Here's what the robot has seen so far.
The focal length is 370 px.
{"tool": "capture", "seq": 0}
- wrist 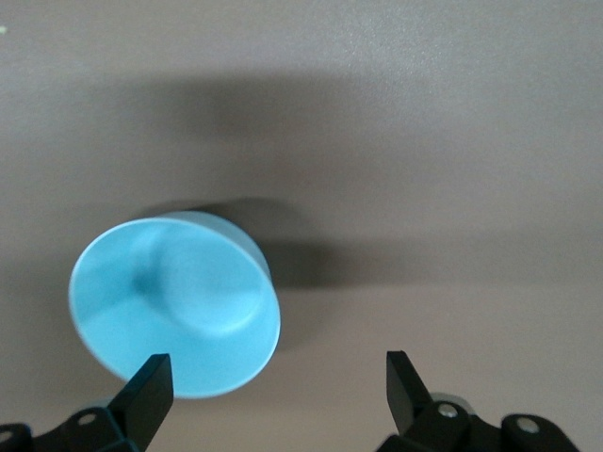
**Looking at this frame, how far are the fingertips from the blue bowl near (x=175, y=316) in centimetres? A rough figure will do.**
Roughly 13cm

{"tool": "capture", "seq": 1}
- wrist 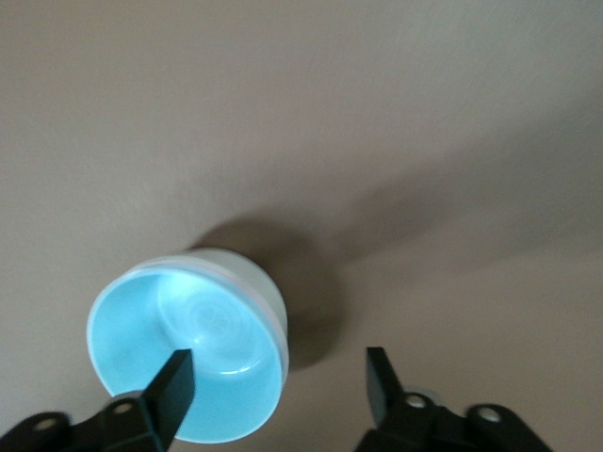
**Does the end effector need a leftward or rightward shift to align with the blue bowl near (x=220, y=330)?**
Left

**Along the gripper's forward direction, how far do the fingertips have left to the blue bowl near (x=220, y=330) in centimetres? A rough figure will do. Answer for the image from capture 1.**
Roughly 9cm

